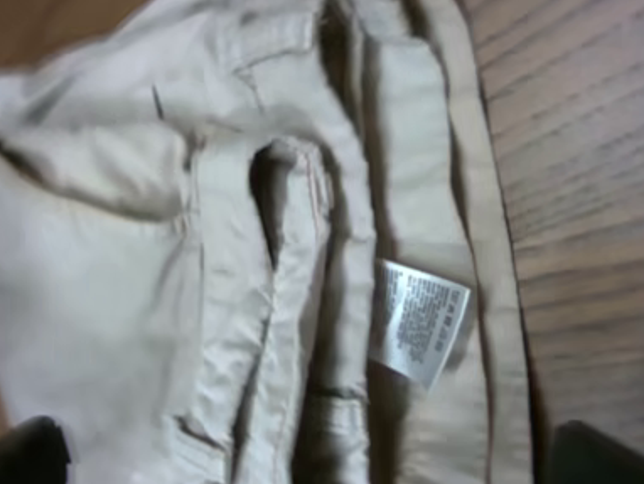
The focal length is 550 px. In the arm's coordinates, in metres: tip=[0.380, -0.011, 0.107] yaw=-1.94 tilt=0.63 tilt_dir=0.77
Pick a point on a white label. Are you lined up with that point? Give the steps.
White label: pixel (422, 299)
Where the gripper would land if lowered vertically: (495, 297)
Offset right in the image ≈ -0.023 m
Offset up in the image ≈ -0.001 m
Image right, in the arm's axes = (cos(yaw), sin(yaw)) = (cos(-1.94), sin(-1.94)) = (-0.361, -0.933)
Image up, in the arm's axes = (-sin(yaw), cos(yaw)) = (0.933, -0.361)
Move = offset right · image right + offset up · image up = -0.023 · (-0.361, -0.933) + (-0.001) · (0.933, -0.361) = (0.007, 0.022) m
New position = tip + move = (0.380, -0.011) + (0.007, 0.022) = (0.387, 0.011) m
Length of the move = √(0.007² + 0.022²) = 0.023 m
Lined up (within 0.02 m)? 0.023 ≥ 0.02, so no
